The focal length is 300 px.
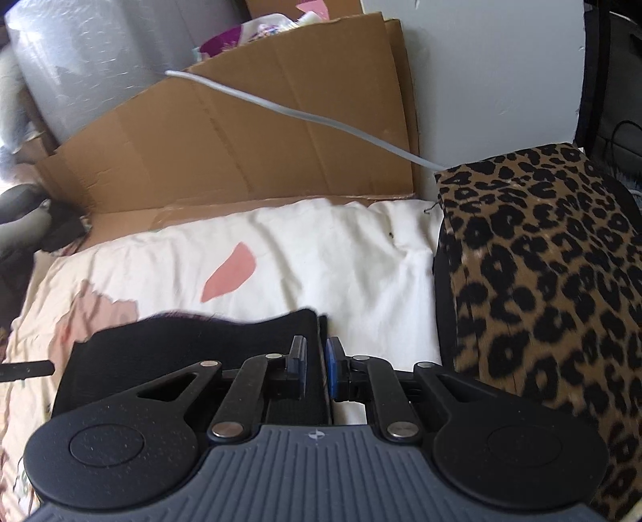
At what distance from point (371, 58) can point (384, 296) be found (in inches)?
8.72

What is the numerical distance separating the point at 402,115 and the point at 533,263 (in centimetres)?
19.8

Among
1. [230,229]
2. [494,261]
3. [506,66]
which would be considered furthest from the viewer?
[230,229]

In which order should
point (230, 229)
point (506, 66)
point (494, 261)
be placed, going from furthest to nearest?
point (230, 229) > point (506, 66) > point (494, 261)

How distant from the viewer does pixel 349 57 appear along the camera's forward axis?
0.734ft

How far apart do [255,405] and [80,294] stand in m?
0.495

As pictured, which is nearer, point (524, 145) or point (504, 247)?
point (504, 247)

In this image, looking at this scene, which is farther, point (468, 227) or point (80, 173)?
point (80, 173)

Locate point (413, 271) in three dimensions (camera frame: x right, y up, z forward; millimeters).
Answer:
(86, 1, 259)

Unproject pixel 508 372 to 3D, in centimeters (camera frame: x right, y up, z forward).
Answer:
(9.7, -5.1, 12.3)

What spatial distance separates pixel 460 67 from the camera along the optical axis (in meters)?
0.218

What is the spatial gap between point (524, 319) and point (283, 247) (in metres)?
0.245

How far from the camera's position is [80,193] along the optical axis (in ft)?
1.910

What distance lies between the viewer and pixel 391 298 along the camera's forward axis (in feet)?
0.826

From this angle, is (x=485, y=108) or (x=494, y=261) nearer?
(x=494, y=261)

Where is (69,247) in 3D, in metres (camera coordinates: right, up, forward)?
(-0.593, 0.058, 0.525)

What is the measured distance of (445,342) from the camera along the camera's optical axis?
0.629 feet

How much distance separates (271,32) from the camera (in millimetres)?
275

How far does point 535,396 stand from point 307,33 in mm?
323

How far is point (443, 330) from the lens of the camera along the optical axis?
0.651 feet

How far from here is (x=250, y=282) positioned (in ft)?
1.009

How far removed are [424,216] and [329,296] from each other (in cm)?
13.3

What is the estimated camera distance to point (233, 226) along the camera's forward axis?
37.2 cm
